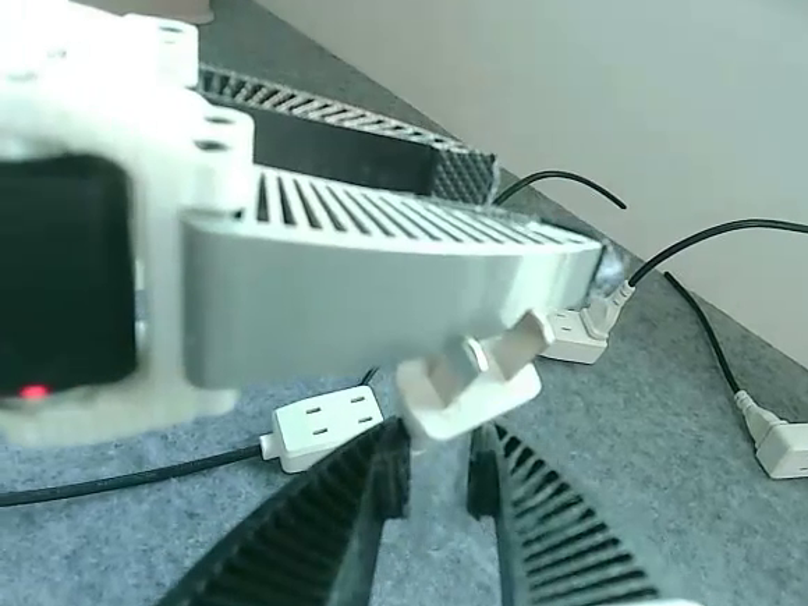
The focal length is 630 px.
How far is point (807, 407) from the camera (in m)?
0.424
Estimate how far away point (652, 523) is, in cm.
32.5
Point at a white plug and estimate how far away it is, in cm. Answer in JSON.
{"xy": [311, 426], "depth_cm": 28.6}
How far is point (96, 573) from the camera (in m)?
0.237
